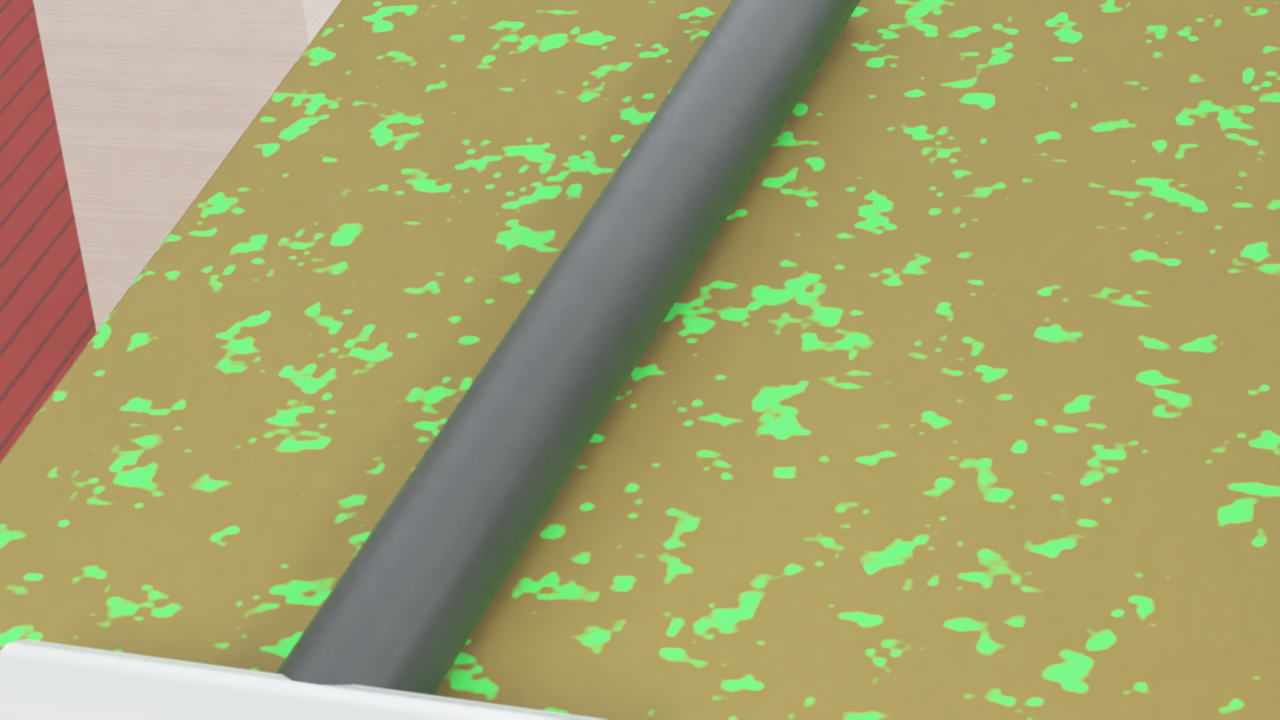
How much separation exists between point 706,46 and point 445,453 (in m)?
0.167

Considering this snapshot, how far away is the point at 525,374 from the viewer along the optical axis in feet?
2.213

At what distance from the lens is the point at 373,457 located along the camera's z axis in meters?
0.702

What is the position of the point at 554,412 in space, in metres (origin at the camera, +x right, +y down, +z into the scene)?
(-0.016, 0.010, 0.671)

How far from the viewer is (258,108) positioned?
2.311 m

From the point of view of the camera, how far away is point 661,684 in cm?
63.1

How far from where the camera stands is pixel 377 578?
62.2 centimetres

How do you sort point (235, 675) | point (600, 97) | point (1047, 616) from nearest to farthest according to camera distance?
point (235, 675) < point (1047, 616) < point (600, 97)

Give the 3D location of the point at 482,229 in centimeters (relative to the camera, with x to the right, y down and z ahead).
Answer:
(-3.4, -2.8, 77.5)

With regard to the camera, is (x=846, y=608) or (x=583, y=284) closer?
(x=846, y=608)

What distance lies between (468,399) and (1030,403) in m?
0.110

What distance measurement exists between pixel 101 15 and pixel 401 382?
5.324 feet

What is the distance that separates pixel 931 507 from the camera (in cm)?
67.1

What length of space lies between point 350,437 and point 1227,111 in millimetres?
215

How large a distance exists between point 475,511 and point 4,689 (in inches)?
3.54

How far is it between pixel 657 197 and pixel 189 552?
0.123 meters

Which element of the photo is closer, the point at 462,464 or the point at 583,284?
the point at 462,464

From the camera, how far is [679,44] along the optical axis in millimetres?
843

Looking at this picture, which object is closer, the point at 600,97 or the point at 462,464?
the point at 462,464

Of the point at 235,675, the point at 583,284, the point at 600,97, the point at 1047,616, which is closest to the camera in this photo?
the point at 235,675

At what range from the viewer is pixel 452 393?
0.720 m

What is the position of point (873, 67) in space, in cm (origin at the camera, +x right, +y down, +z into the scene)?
(5.3, -6.7, 82.4)

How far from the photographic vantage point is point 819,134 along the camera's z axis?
0.799m
